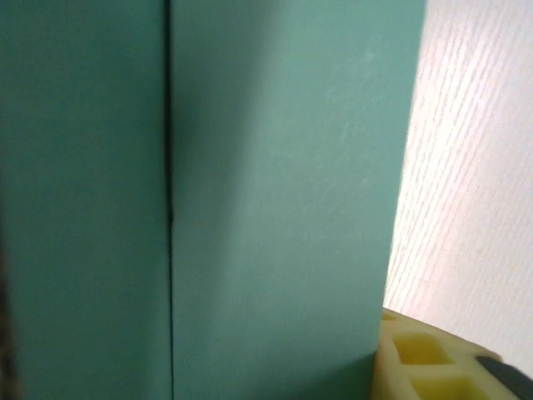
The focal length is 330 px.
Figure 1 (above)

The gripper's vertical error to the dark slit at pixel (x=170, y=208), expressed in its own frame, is 1.8 inches up.
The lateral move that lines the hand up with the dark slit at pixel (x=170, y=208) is 0.7 inches left.
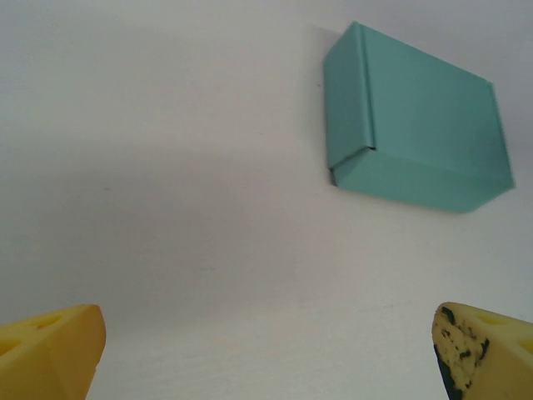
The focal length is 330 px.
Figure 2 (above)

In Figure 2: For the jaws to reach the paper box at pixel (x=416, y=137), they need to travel 3.7 inches right, 0.6 inches up and 5.5 inches forward.
